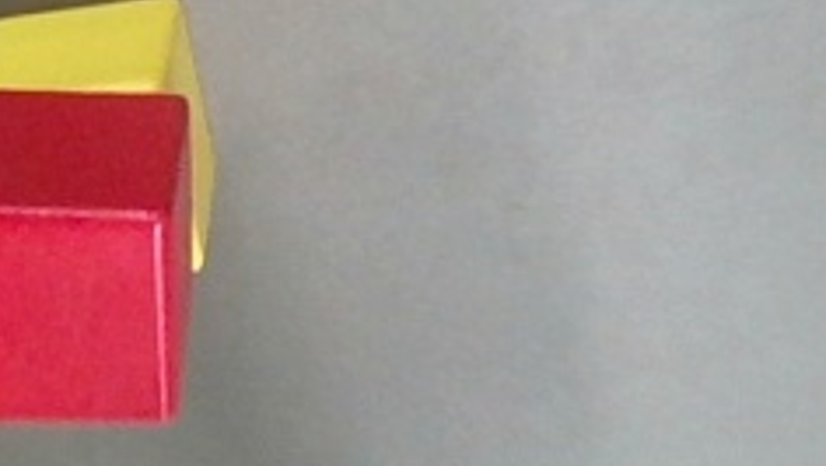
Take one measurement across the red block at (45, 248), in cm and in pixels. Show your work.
True size ≈ 6.5 cm
Edge pixels: (45, 92), (45, 418)
Size in pixels = 418 − 92 = 326 px
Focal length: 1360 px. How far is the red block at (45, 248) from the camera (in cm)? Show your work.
Depth = focal length × true size / size in pixels = 1360 × 6.5 / 326 = 27.1 cm
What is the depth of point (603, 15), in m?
0.341
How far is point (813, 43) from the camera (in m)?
0.346
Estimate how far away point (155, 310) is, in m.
0.258
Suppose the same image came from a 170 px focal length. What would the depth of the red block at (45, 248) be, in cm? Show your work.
Depth = focal length × true size / size in pixels = 170 × 6.5 / 326 = 3.4 cm
